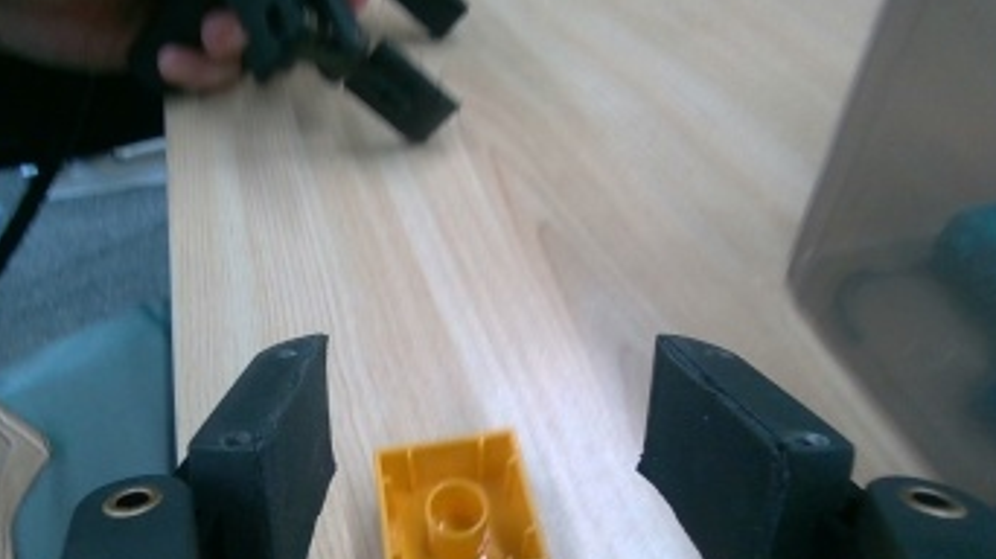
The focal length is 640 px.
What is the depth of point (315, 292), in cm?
20.3
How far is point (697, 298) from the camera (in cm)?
19.6
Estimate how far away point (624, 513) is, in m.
0.151
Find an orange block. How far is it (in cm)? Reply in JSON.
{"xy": [467, 557], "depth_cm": 13.0}
